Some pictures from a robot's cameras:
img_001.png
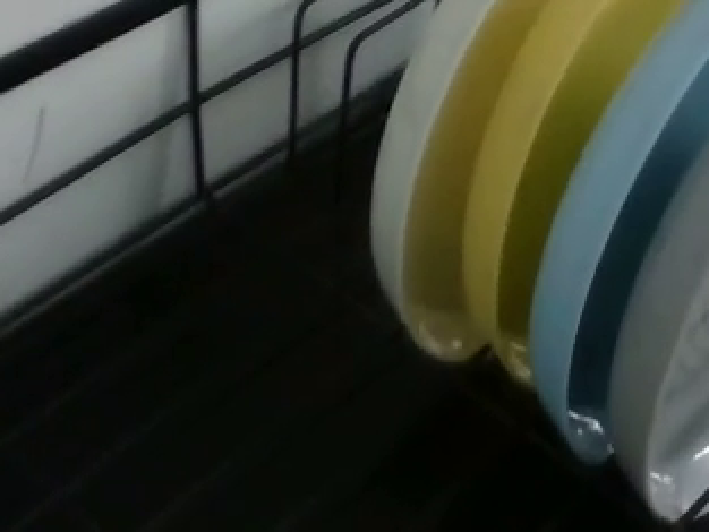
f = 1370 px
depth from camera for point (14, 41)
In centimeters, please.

42.3 cm.

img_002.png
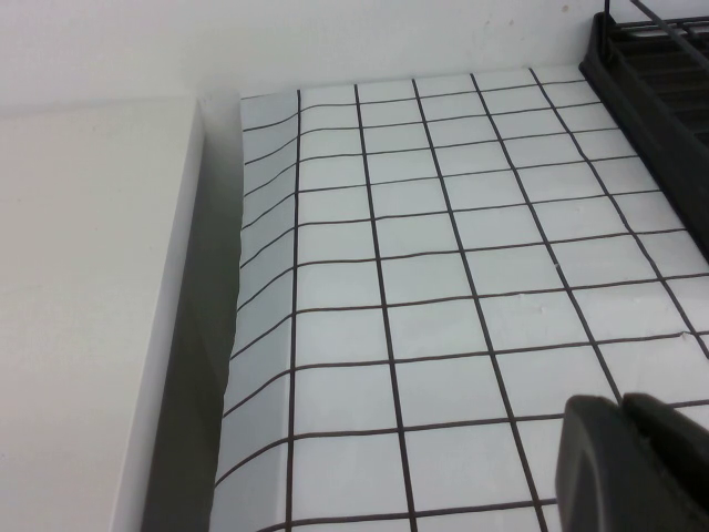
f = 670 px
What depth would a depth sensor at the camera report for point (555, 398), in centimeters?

38.2 cm.

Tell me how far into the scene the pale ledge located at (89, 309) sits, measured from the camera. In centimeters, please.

45.6 cm.

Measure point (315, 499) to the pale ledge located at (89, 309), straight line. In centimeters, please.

21.4 cm.

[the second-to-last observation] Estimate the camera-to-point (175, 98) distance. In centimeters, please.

49.7 cm.

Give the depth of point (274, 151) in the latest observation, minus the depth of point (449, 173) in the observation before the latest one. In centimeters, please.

21.7 cm.

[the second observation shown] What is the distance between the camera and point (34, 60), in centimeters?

63.8 cm.

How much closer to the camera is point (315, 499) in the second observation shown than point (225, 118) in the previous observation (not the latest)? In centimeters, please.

18.5 cm.

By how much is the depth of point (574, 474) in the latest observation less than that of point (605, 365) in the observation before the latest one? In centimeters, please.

30.7 cm.

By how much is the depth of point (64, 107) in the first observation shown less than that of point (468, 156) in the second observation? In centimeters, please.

12.6 cm.

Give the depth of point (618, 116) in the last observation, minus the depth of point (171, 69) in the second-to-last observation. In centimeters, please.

12.0 cm.

